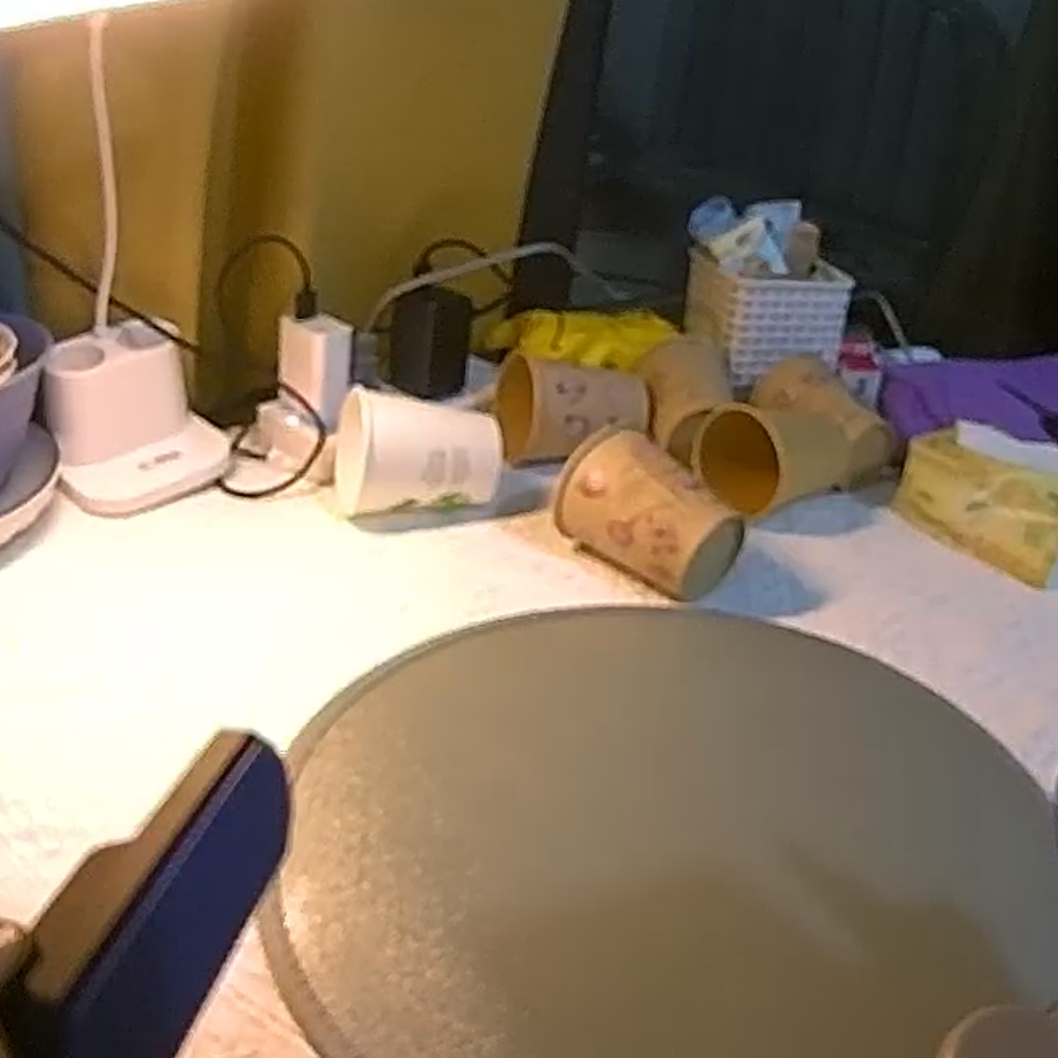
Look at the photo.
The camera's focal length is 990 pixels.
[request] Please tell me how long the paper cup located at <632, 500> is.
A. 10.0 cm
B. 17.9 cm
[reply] A
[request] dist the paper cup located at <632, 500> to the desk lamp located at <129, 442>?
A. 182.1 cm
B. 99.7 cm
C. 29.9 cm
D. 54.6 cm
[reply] C
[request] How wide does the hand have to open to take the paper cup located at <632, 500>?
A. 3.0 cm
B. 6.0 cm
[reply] B
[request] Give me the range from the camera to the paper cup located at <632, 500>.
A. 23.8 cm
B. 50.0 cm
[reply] B
